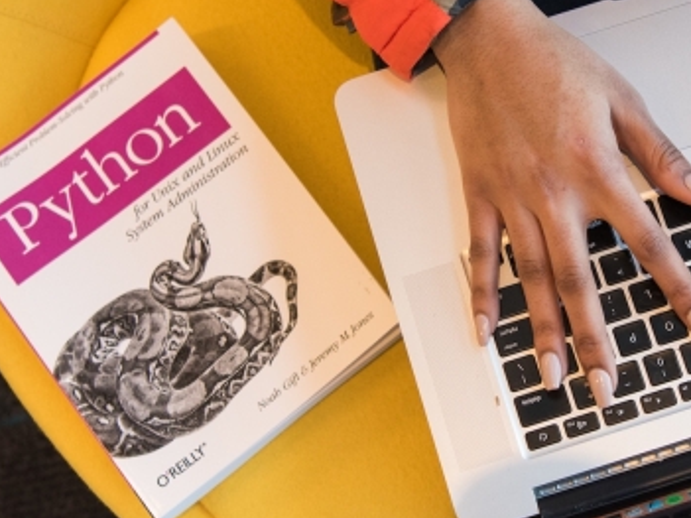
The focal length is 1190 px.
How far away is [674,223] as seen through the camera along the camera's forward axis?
0.71 metres

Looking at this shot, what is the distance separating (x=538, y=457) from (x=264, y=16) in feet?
1.26

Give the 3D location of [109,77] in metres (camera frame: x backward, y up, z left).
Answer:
(-0.85, 0.12, 0.16)

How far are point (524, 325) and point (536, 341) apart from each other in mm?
17

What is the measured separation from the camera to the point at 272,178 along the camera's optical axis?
2.73 ft

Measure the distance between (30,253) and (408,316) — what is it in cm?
26

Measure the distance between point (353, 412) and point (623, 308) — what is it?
0.21 metres

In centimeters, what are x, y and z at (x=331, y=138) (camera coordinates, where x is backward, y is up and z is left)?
(-86, 8, 1)

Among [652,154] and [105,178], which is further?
[105,178]

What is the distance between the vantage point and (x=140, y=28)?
0.90m

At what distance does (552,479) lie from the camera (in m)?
0.71

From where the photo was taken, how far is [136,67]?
851 millimetres

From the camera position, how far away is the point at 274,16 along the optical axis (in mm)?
884

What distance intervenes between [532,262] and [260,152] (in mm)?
217

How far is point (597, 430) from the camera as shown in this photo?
706 millimetres

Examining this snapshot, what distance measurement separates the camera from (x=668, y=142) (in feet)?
2.31

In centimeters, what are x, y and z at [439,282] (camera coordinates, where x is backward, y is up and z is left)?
(-75, -1, -6)

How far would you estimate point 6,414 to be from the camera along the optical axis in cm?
144

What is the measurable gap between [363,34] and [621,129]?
175 mm

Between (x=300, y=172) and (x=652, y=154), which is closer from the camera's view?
(x=652, y=154)
